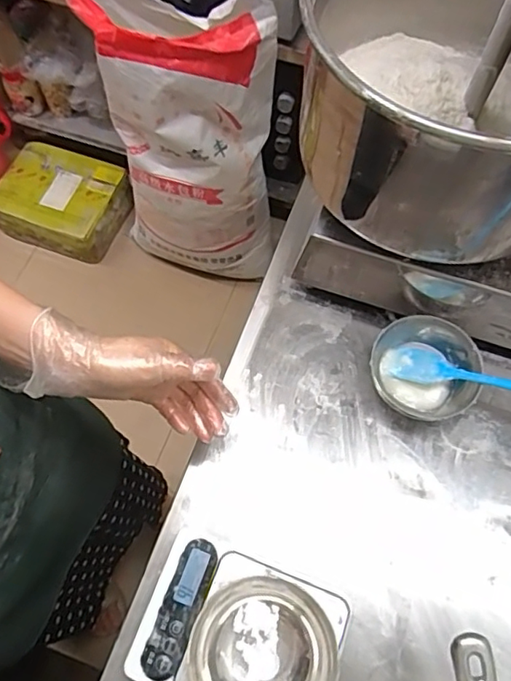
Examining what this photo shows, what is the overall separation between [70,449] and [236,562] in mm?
261

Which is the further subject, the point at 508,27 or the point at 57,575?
the point at 57,575

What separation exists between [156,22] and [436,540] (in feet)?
3.34

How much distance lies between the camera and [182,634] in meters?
0.49

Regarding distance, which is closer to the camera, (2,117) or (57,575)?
(57,575)

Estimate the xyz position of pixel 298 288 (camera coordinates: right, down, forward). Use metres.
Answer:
(0.052, -0.062, 0.652)

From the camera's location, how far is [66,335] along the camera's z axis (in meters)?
0.43

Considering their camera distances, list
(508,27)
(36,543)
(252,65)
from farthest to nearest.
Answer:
(252,65), (36,543), (508,27)

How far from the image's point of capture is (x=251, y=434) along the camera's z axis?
1.915 ft

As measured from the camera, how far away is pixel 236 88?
1020 millimetres

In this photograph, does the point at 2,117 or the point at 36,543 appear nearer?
the point at 36,543

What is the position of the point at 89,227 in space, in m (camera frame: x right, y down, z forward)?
(-0.456, -0.310, 1.490)

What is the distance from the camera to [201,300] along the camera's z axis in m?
1.59

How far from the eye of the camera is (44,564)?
0.63 meters

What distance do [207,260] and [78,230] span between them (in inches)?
14.43

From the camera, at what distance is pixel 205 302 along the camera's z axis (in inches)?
62.57

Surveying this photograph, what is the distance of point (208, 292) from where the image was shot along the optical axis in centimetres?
158.5

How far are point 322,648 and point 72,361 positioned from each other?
0.983ft

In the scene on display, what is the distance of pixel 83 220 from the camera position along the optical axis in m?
1.50

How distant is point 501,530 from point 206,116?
2.919 ft

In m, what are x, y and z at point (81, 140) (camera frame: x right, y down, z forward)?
(-0.523, -0.598, 1.626)

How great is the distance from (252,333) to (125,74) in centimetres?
60.7

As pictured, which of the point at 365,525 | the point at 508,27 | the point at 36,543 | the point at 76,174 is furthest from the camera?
the point at 76,174
